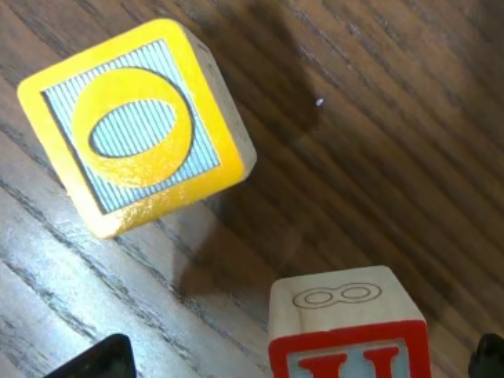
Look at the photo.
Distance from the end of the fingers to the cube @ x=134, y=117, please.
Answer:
5.8 centimeters
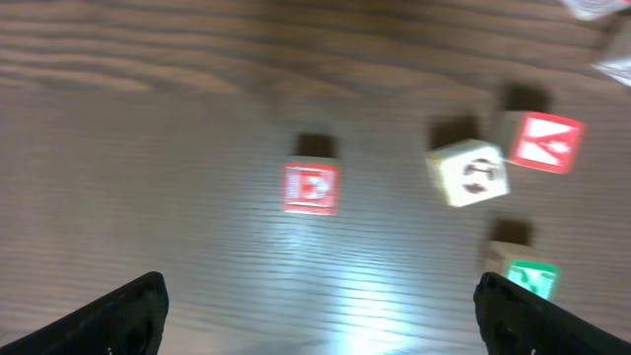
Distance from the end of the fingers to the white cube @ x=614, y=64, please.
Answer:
21.7 centimeters
